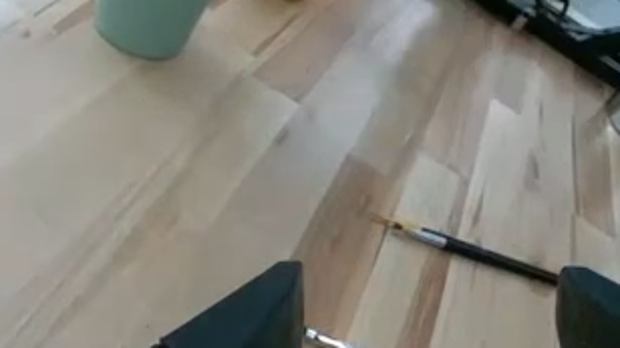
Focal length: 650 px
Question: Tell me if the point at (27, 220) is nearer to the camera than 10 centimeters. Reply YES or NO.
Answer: NO

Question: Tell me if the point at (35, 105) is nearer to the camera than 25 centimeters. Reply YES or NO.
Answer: NO

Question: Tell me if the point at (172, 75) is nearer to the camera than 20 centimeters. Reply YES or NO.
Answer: NO

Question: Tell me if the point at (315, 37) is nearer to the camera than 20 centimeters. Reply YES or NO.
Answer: NO

